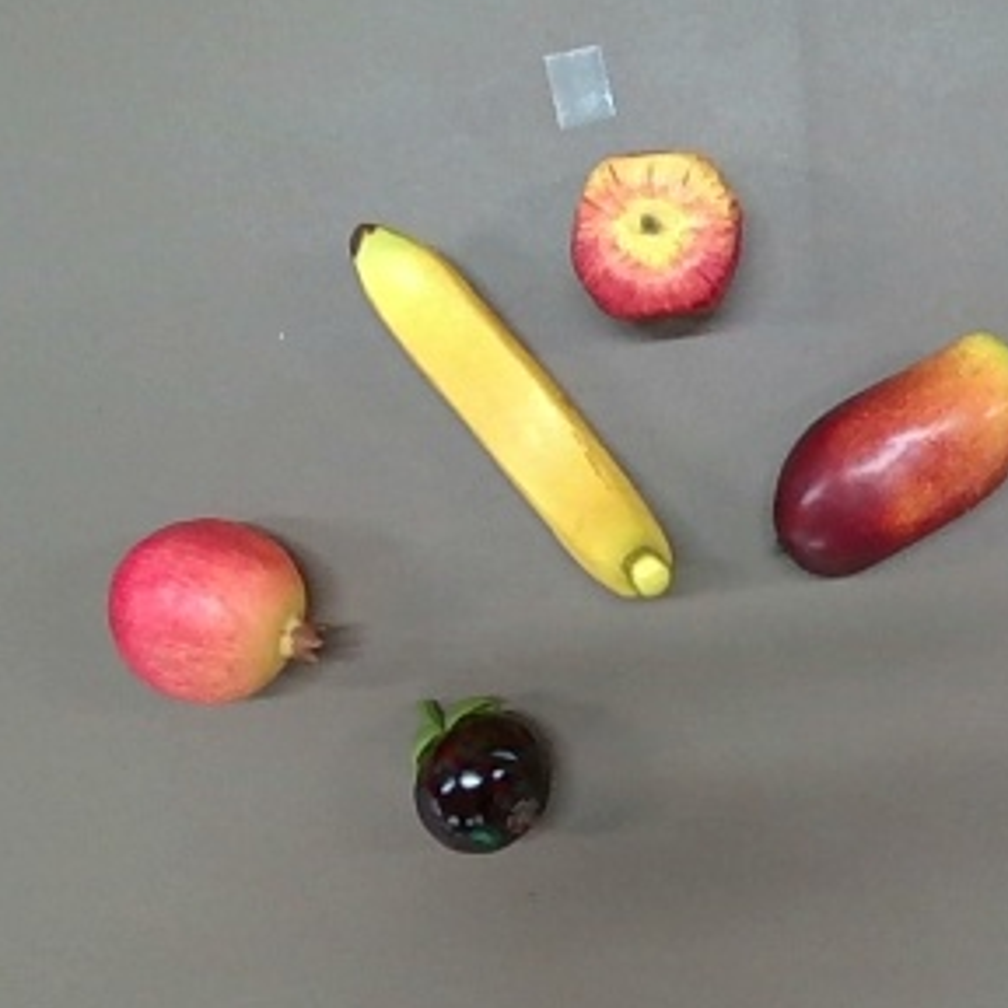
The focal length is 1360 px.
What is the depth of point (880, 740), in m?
0.61
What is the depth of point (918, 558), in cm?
59.7
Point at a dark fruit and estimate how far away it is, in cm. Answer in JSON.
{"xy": [481, 757], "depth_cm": 56.8}
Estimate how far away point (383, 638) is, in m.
0.61
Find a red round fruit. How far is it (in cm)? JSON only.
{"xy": [211, 600], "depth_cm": 54.2}
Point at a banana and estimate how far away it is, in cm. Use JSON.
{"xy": [435, 313], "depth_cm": 54.4}
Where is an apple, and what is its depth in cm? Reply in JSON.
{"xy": [663, 215], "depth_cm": 51.3}
